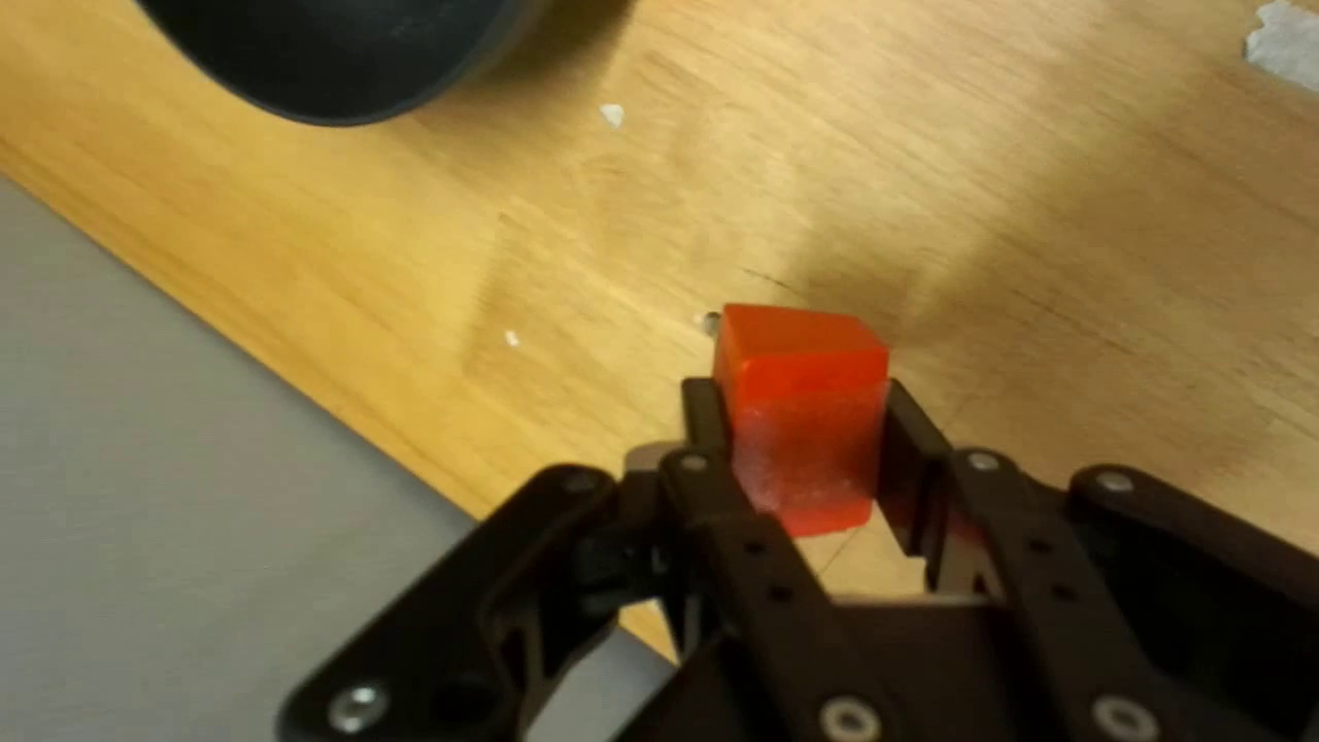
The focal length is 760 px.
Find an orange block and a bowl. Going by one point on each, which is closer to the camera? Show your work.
Orange block: pixel (801, 355), depth ~ 14.8 cm
Bowl: pixel (354, 61), depth ~ 23.6 cm
Depths: 14.8 < 23.6
Closer: orange block
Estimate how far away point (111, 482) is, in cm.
29.5
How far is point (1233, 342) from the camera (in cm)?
19.4
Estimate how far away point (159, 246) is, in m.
0.358
